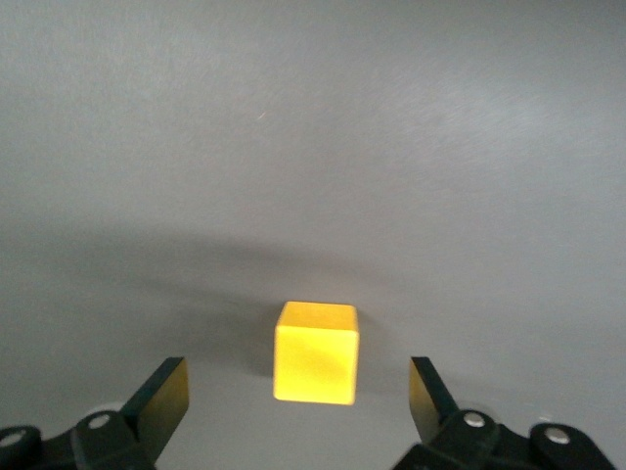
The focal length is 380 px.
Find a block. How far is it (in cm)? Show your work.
Pixel: (315, 366)
Edges: (312, 402), (319, 303)
Apparent size = √((319 - 312)² + (402 - 303)²) = 99 px
Actual size ≈ 6.6 cm
Depth = focal length · actual size / apparent size = 380 · 6.6 / 99 = 25.3 cm
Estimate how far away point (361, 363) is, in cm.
28.7
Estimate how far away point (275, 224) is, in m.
0.274
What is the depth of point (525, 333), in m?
0.279
